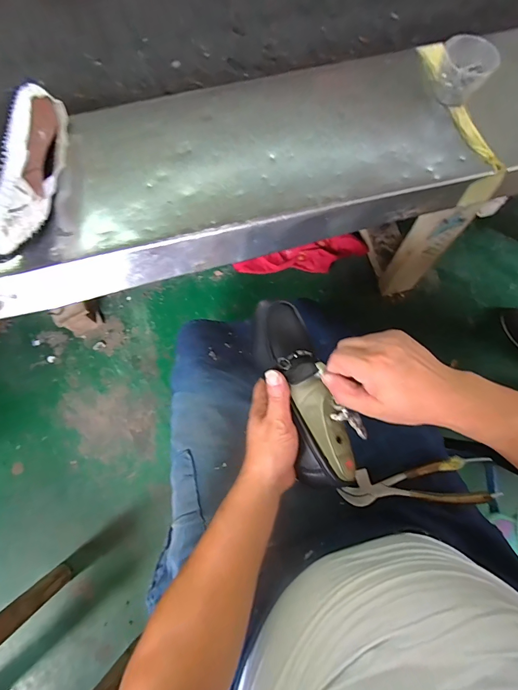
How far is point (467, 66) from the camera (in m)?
0.42
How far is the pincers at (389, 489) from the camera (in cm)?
46.9
